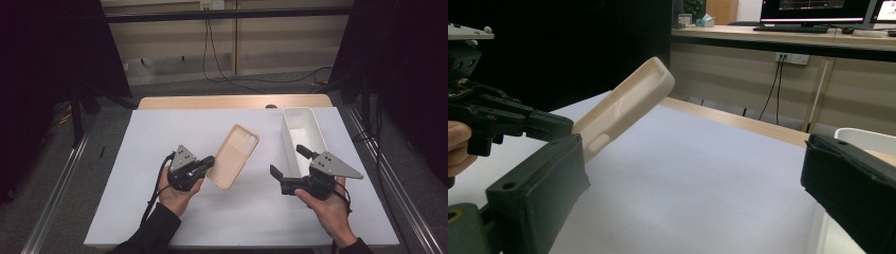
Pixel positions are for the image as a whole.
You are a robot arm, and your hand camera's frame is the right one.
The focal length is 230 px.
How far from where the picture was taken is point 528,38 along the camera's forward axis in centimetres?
116.8

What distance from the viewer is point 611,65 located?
1.628m

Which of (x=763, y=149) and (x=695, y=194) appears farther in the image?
(x=763, y=149)

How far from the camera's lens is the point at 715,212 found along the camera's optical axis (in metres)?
0.278

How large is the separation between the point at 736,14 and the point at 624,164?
12.753 ft

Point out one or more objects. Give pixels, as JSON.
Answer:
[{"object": "case", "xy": [624, 103]}]

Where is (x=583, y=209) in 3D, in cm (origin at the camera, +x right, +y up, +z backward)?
(-11.0, -10.3, -28.7)

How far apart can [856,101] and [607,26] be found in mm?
1538

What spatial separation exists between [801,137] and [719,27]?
1.534 meters

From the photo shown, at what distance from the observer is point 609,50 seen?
158.1 cm

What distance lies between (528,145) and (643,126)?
0.216 meters

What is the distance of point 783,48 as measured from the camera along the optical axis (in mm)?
998

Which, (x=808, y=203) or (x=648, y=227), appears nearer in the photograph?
(x=648, y=227)

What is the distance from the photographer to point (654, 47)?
142.0cm

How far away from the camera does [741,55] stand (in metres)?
1.478

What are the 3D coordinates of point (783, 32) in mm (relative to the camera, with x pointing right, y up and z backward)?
(692, 584, -1403)

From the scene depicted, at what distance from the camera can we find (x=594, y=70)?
157.0 centimetres

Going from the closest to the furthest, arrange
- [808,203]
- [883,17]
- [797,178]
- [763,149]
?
1. [808,203]
2. [797,178]
3. [763,149]
4. [883,17]
